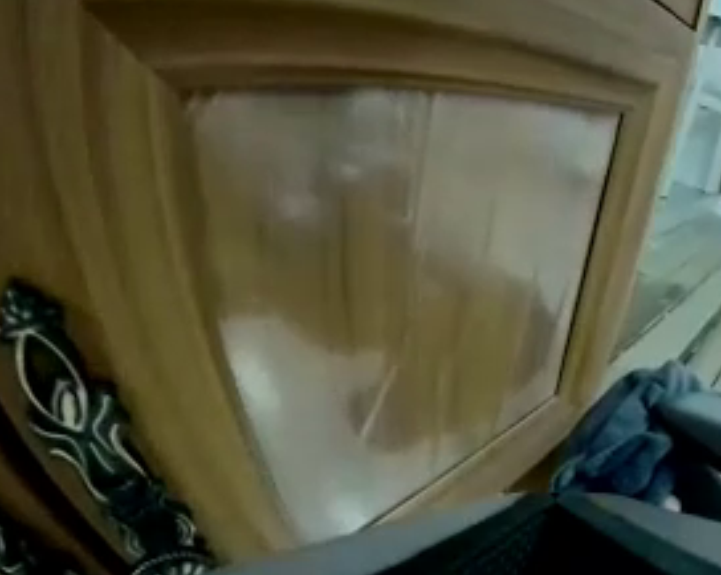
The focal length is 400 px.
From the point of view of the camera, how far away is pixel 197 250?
0.311 feet

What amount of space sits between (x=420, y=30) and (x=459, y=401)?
0.145 meters

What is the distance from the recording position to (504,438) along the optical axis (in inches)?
8.43

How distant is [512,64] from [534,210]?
0.197 feet

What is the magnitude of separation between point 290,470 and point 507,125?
13.4cm

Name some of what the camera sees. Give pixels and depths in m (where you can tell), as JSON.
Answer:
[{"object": "handles", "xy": [70, 417]}, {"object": "glossy inset panel", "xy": [396, 287], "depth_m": 0.129}, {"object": "cloth", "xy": [624, 427], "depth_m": 0.159}]

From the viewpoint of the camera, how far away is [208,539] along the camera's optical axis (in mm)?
120

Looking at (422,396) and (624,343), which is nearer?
(422,396)

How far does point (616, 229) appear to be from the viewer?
6.88 inches

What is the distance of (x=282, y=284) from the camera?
0.109 m

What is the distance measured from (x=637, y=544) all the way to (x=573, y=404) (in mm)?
200

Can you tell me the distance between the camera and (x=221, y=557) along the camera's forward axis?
0.131 m

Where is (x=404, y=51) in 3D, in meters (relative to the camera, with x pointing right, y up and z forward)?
(0.007, 0.057, 0.093)

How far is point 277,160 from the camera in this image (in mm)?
96

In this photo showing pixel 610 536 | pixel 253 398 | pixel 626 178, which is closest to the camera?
pixel 610 536

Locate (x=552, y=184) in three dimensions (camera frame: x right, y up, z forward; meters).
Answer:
(0.074, 0.043, 0.146)

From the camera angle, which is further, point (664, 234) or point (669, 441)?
point (664, 234)

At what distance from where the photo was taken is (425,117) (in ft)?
0.355
